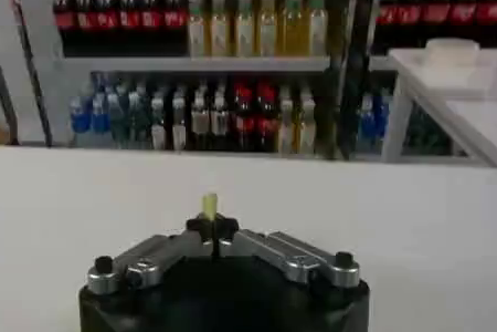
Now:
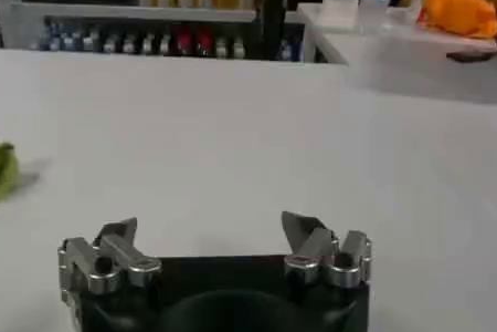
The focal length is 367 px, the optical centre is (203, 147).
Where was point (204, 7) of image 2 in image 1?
[267, 55]
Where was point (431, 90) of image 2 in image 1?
out of view
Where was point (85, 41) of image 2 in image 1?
[131, 97]
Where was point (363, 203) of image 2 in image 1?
out of view
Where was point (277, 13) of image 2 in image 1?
[359, 60]
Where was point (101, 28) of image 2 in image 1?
[148, 79]
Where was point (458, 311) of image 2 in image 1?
out of view
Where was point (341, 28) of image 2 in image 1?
[466, 88]
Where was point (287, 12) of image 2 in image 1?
[372, 58]
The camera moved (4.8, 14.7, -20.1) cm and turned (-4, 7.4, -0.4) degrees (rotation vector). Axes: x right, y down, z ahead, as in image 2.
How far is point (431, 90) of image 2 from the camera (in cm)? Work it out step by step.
Same point in image 1: out of view, so can't triangulate
Estimated depth ≈ 59.2 cm
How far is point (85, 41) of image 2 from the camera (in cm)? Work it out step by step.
Same point in image 1: (131, 97)
Lens distortion: small
Corrected for the turn = (131, 97) rotated by (4, -7.4, 0.4) degrees = (79, 68)
Disparity in y = 68 - 41 = 27 px
Pixels from centre = 68 - 147 = -79 px
Depth = (focal length * move down - pixels from centre * move ahead) / disparity = (367 * 14.7 - (-79) * (-20.1)) / 27 = (5394.9 - 1587.9) / 27 = 3807 / 27 = 141.0 cm
